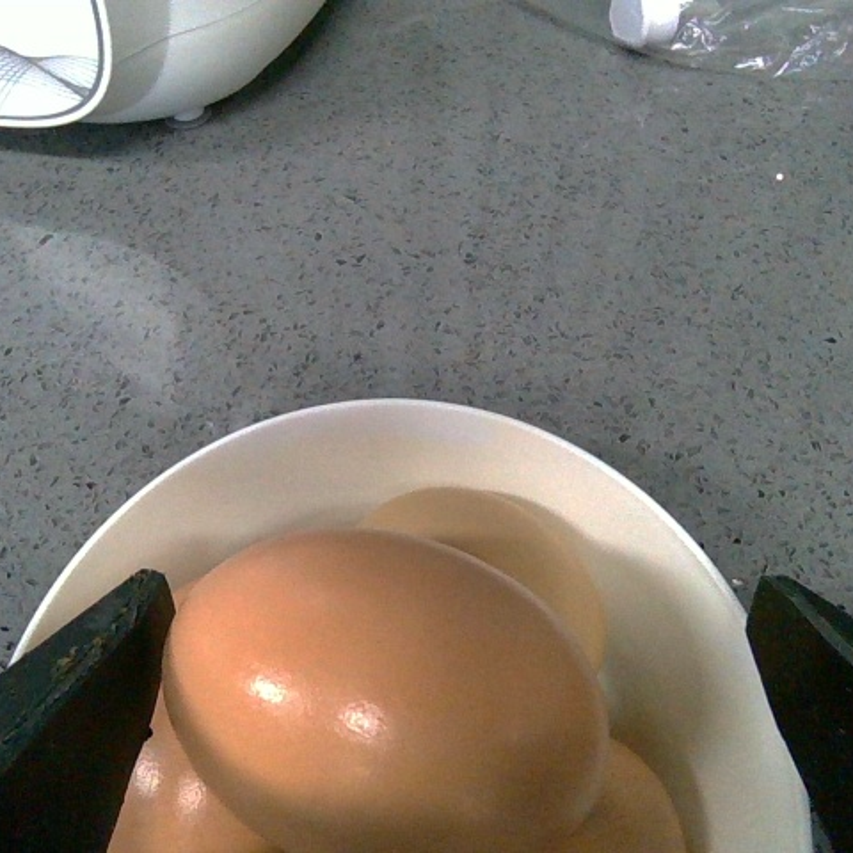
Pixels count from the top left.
In a re-render with exponential distance fog, which would show stronger contrast, the brown egg at (377, 693) or the white rice cooker?
A) the white rice cooker
B) the brown egg
-> B
If I draw an arrow from the white rice cooker to the gripper, does it point right or left?
A) left
B) right
-> B
To help a person at the camera spot the brown egg at (377, 693), should I tell them it's left or right of the white rice cooker?
A) left
B) right
-> B
